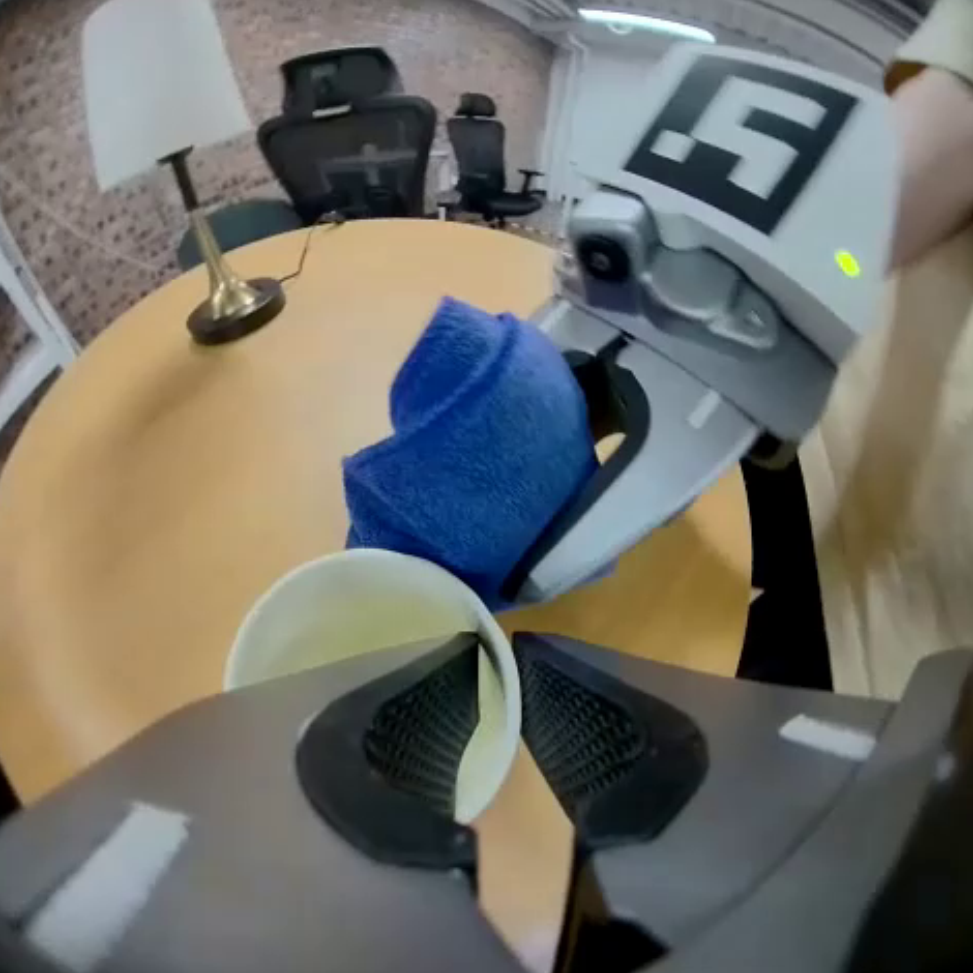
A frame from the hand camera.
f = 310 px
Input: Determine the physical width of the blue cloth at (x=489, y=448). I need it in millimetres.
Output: Close to 59 millimetres.
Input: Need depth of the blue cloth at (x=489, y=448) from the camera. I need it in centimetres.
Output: 8.3 centimetres from the camera.
